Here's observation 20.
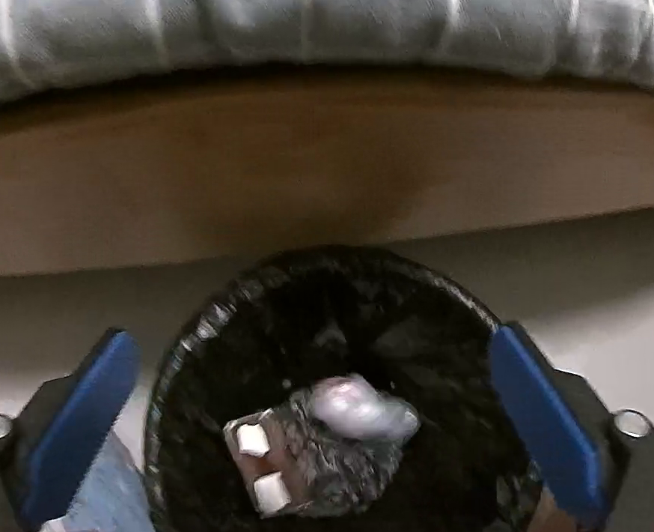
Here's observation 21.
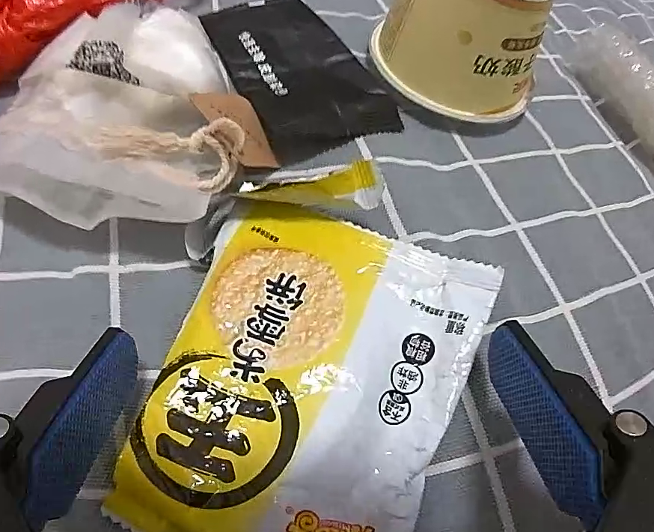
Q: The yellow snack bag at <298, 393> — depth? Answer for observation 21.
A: 116 mm.
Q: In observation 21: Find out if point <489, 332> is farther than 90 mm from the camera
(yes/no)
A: Yes.
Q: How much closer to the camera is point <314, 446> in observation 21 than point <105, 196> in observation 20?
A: 117 mm.
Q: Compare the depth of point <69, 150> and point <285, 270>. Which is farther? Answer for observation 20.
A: Point <285, 270>.
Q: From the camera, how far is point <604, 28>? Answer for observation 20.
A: 138 mm.
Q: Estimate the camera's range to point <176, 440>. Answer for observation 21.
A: 105 mm.
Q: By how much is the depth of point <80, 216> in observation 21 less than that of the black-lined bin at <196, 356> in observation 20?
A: 173 mm.
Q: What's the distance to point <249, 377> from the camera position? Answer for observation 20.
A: 382 mm.
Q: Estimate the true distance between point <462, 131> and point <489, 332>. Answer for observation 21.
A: 99 mm.
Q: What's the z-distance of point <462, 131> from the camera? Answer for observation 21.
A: 194 mm.
